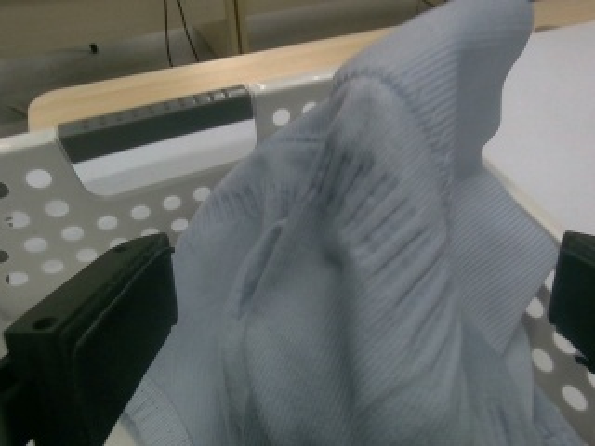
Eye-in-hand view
What's the distance to the point at column 305, row 385 from the camera position? I need it in millimeters. Digits only. -> 83
Please tell me the depth of the point at column 385, row 242 as seen from the camera. I need it in millimeters. Digits only. -> 73
Now find how far the point at column 207, row 279 is from the point at column 283, row 242. I need it in millimeters. Digits only. -> 90
Please identify which of the point at column 283, row 242 and the point at column 99, row 25 is nearest the camera. -> point at column 283, row 242
